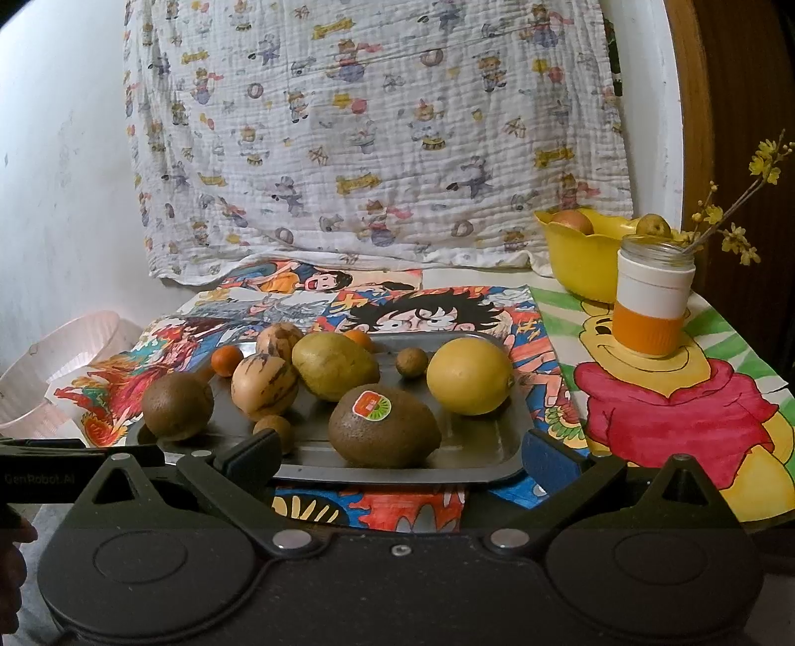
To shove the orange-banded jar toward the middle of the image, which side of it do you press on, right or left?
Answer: right
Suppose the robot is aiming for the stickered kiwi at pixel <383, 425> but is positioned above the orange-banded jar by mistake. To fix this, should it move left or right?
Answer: left
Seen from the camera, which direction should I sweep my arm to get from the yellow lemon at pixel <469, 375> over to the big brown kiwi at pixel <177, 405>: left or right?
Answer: left
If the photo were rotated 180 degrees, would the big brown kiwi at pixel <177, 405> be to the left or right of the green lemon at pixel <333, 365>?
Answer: right
